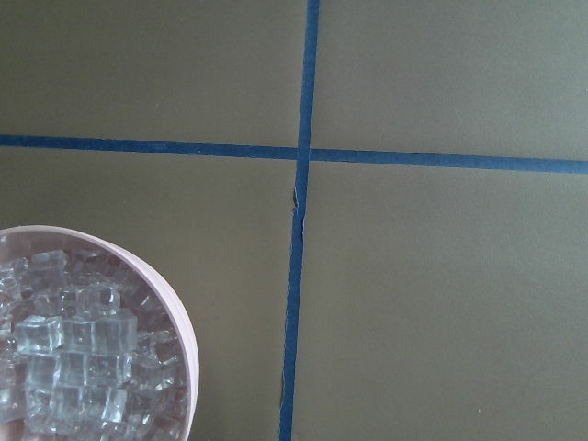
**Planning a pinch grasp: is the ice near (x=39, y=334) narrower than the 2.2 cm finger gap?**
Nope.

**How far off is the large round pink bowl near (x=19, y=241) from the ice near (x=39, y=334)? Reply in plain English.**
It comes to 6.9 cm.

